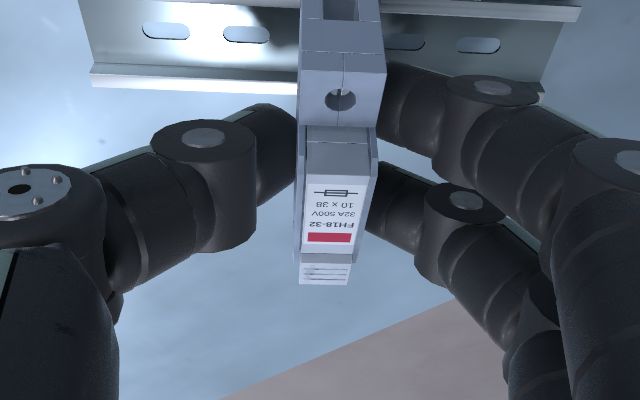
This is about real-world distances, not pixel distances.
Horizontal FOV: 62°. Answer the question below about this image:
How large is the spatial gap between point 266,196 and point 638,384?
95mm

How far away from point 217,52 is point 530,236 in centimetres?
11.1

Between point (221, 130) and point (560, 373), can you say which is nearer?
point (560, 373)

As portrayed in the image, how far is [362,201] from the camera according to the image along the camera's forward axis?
0.405ft

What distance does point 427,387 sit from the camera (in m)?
1.475

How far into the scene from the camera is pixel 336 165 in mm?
117

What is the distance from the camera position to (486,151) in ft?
0.364

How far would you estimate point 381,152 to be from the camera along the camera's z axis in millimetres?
207

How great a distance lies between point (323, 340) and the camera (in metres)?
0.308

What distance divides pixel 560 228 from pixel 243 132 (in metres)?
0.073

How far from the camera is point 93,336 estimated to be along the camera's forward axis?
0.076 m

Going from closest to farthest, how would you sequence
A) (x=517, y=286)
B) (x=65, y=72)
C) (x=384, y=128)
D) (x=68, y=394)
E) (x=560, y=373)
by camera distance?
(x=68, y=394) → (x=560, y=373) → (x=517, y=286) → (x=384, y=128) → (x=65, y=72)

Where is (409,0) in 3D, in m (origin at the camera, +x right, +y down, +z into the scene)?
(0.026, -0.058, 0.156)

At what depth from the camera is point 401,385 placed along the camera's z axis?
1.463m

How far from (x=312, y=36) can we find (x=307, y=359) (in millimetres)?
246

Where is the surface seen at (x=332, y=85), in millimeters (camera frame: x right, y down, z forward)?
(3, -24, 112)

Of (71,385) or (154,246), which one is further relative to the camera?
(154,246)

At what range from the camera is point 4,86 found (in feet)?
0.600

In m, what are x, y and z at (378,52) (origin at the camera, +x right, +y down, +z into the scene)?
(0.012, -0.031, 0.114)

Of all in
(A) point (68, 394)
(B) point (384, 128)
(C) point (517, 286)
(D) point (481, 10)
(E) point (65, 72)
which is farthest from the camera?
(E) point (65, 72)

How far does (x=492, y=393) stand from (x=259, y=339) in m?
1.392

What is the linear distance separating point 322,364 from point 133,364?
1.100 meters

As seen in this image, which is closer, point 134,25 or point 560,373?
point 560,373
